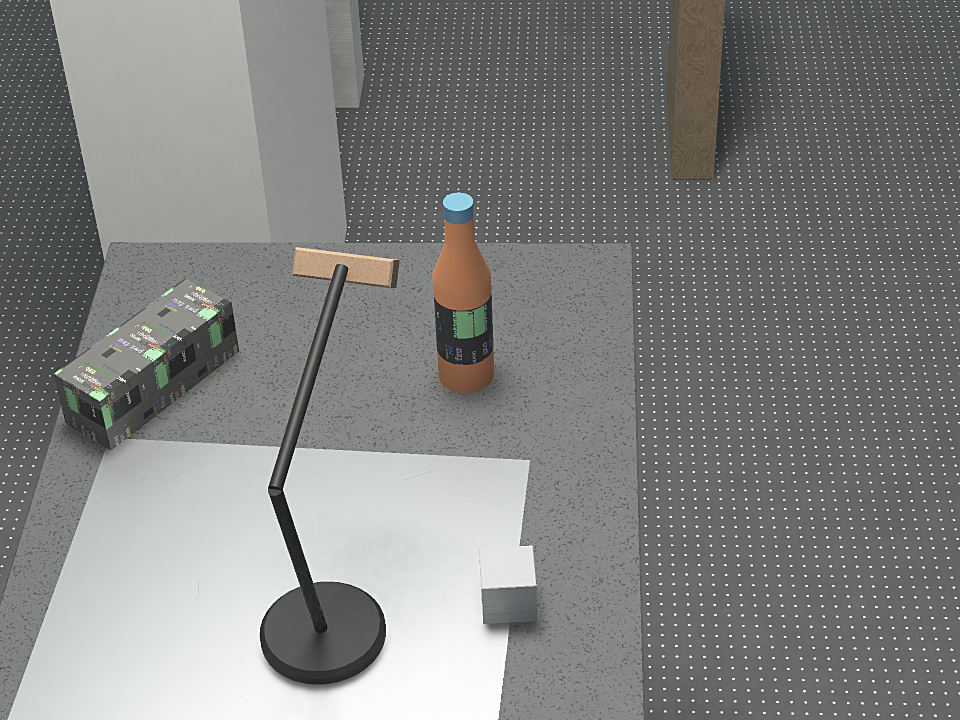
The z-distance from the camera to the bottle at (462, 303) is 1.91 meters.
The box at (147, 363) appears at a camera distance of 1.94 meters.
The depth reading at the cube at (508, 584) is 1.72 meters.
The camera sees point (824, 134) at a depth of 3.84 meters.
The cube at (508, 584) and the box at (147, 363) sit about 0.47 meters from each other.
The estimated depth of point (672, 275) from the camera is 3.52 meters.
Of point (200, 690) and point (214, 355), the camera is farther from point (214, 355).
